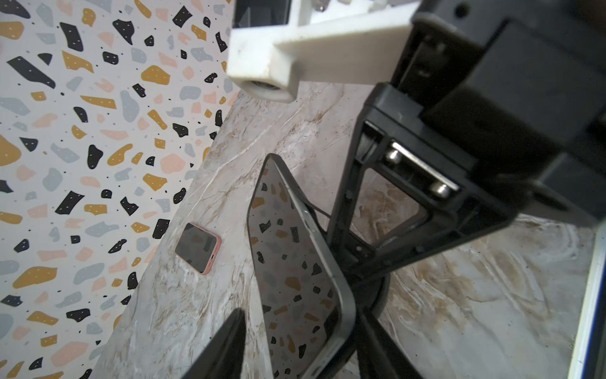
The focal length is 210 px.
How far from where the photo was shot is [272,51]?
94mm

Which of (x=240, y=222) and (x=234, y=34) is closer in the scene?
(x=234, y=34)

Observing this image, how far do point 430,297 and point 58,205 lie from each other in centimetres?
70.6

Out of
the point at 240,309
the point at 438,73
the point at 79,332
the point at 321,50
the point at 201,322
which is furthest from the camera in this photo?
the point at 79,332

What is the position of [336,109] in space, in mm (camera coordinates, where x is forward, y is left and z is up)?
(375, -67, 148)

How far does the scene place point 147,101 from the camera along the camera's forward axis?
0.54 meters

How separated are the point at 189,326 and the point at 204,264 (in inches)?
3.97

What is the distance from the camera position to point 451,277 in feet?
0.66

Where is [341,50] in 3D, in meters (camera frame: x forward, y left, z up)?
(0.091, -0.018, 0.059)

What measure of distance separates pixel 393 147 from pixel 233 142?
534mm

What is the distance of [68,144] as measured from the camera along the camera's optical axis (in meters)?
0.46

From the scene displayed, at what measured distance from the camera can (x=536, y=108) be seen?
4.8 centimetres

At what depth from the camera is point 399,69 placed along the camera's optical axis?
8.4 cm

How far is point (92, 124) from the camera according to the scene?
47.6 centimetres

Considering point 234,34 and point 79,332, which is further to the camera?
point 79,332

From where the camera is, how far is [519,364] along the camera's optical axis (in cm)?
15.9

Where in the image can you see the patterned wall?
[148, 161]

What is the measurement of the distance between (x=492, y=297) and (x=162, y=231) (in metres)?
0.71
